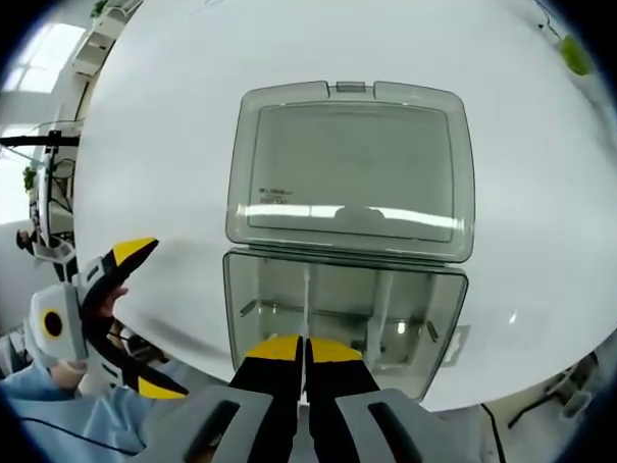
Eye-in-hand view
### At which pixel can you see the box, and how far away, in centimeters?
column 344, row 307, 16.8 centimetres

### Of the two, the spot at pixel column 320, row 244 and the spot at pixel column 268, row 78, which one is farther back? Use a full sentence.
Of the spot at pixel column 320, row 244 and the spot at pixel column 268, row 78, the more distant from the viewpoint is the spot at pixel column 268, row 78.

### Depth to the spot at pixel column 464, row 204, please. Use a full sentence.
The scene depth at the spot at pixel column 464, row 204 is 11.1 centimetres.

